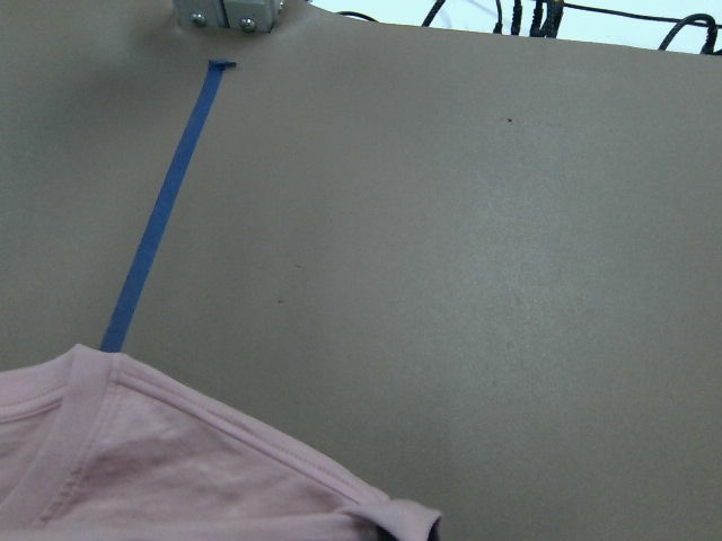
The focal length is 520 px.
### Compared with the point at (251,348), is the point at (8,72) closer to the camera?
no

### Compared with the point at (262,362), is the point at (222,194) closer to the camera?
no

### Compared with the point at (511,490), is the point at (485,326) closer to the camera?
no

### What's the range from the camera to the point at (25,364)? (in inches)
The depth is 9.5 inches.

